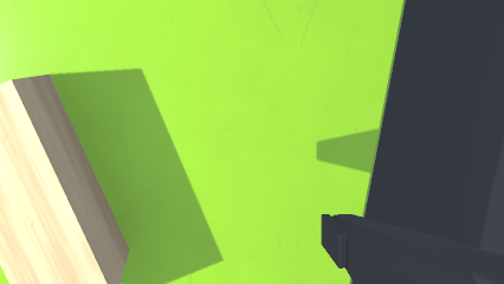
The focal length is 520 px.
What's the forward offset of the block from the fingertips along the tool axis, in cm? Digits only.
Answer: 8.3
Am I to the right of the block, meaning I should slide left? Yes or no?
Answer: Yes.
